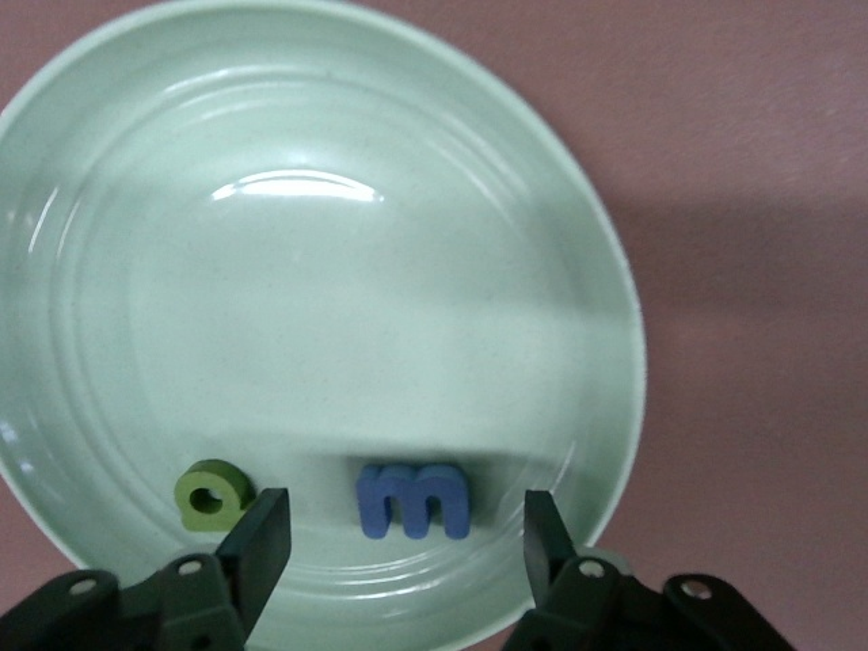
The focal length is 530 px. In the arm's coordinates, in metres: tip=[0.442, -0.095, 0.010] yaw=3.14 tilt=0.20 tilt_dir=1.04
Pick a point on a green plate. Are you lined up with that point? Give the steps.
Green plate: at (341, 312)
Where the gripper would land: (408, 515)
Error right in the image ≈ -0.020 m
Error up in the image ≈ 0.067 m
Image right, in the arm's axes = (cos(yaw), sin(yaw)) = (cos(3.14), sin(3.14)) = (-1.000, 0.002)
Image up, in the arm's axes = (-sin(yaw), cos(yaw)) = (-0.002, -1.000)
Move = error right × image right + error up × image up = -0.020 × (-1.000, 0.002) + 0.067 × (-0.002, -1.000) = (0.020, -0.067) m
New position = tip + move = (0.442, -0.095) + (0.020, -0.067) = (0.462, -0.162) m
Distance to move = √(0.020² + (-0.067)²) = 0.070 m
Lined up (within 0.02 m)? 0.070 ≥ 0.02, so no
